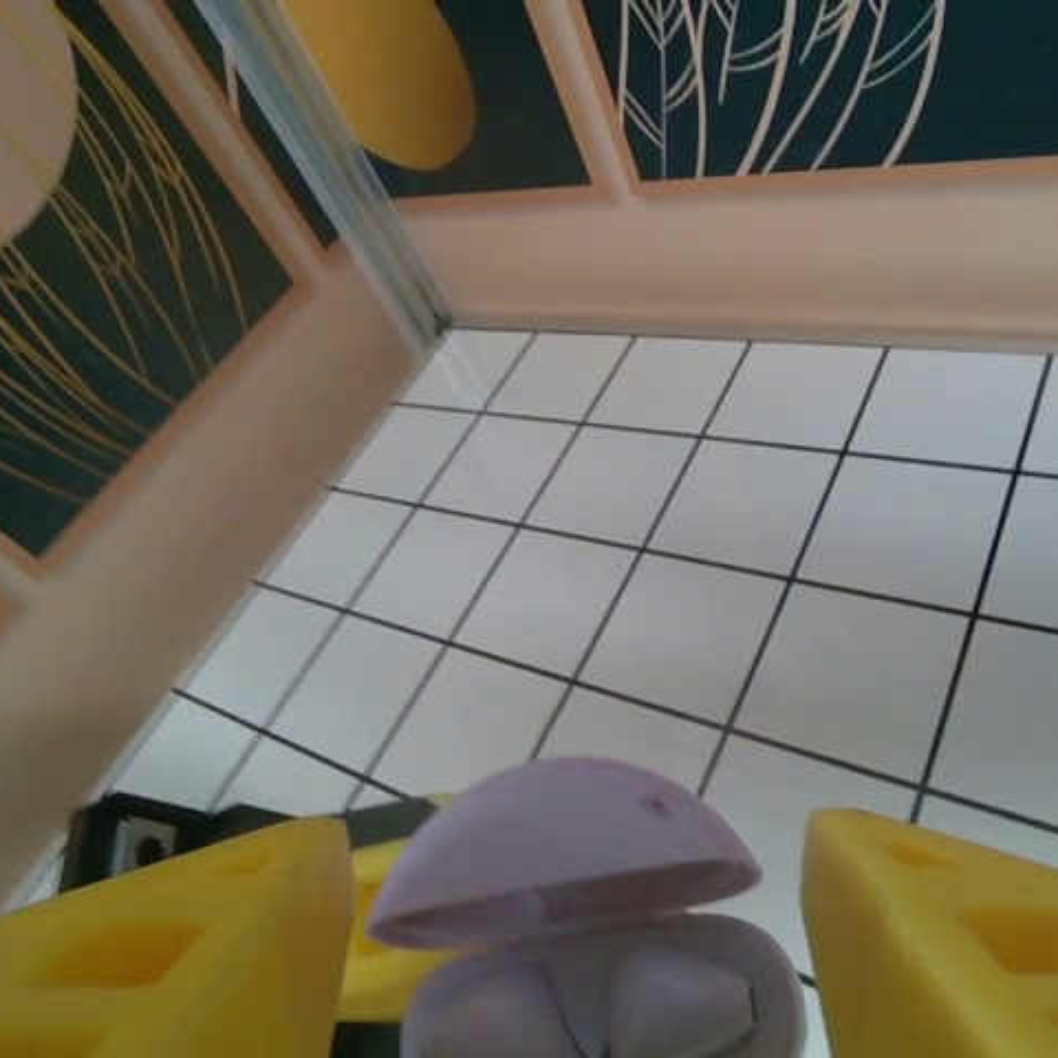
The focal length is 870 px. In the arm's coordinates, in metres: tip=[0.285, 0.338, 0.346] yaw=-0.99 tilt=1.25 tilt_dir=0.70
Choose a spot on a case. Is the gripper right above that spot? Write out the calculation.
Case: pixel (565, 869)
Spot straight below the gripper: (580, 863)
Gap right in the picture ≈ -0.002 m
Gap up in the picture ≈ -0.001 m
Picture right, in the arm's axes = (cos(yaw), sin(yaw)) = (cos(-0.99), sin(-0.99)) = (0.549, -0.836)
Picture up, in the arm's axes = (-sin(yaw), cos(yaw)) = (0.836, 0.549)
Move = gap right * picture right + gap up * picture up = -0.002 * (0.549, -0.836) + (-0.001) * (0.836, 0.549) = (-0.002, 0.001) m
New position = tip + move = (0.285, 0.338) + (-0.002, 0.001) = (0.283, 0.339) m
Length of the move = sqrt((-0.002)^2 + 0.001^2) = 0.002 m
Lined up (within 0.02 m)? 0.002 < 0.02, so yes
